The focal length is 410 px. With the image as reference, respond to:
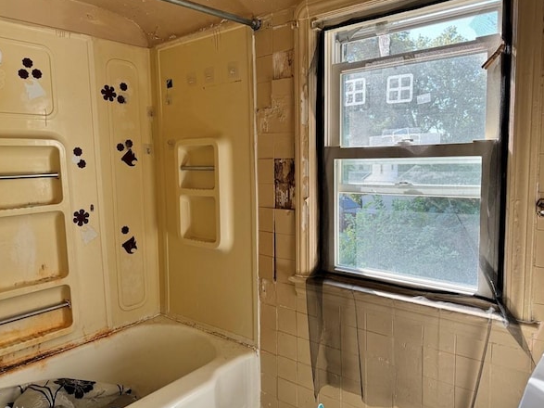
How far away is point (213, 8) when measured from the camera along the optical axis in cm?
176

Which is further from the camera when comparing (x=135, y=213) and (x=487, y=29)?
(x=135, y=213)

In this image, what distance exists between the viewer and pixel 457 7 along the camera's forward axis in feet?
4.69

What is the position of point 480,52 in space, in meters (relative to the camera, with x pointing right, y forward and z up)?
(0.70, 1.38, 0.51)

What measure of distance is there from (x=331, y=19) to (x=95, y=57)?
125 cm

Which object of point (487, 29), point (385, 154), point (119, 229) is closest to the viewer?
point (487, 29)

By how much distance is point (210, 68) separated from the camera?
2.08 meters

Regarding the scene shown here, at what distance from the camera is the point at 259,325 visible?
2034mm

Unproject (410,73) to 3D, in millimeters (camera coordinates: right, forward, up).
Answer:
(521, 1542, 491)

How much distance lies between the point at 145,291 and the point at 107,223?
0.48m

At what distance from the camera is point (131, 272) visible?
2389 millimetres

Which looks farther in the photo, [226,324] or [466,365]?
[226,324]

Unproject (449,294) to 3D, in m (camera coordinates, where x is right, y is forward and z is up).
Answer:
(0.64, 1.49, -0.33)

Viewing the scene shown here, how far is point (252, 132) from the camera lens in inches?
76.8

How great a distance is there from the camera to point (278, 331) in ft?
6.44

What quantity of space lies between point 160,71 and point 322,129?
110cm

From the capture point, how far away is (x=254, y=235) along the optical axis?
2.01 meters

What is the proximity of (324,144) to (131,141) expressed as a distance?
1.17m

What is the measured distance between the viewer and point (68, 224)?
6.87 ft

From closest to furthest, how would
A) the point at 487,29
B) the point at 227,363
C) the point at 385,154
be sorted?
the point at 487,29 < the point at 385,154 < the point at 227,363

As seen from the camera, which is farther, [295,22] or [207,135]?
[207,135]

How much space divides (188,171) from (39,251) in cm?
82

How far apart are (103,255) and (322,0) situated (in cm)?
168
